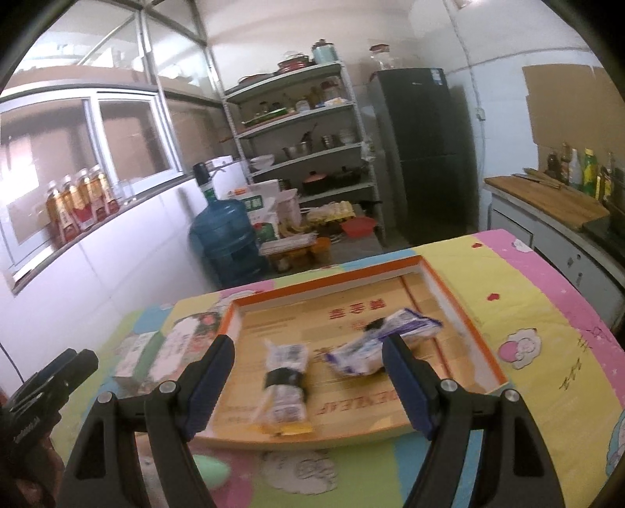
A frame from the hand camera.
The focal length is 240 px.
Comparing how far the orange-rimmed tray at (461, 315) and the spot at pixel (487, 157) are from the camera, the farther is the spot at pixel (487, 157).
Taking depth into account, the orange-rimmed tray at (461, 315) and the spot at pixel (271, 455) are 0.24 meters apart.
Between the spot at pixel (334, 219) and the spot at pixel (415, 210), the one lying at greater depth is the spot at pixel (415, 210).
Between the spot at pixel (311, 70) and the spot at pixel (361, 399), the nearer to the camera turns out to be the spot at pixel (361, 399).
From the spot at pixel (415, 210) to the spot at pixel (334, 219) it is 0.78 meters.
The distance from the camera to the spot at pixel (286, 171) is 2.01 meters.
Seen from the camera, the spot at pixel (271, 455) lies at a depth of 0.17 meters.
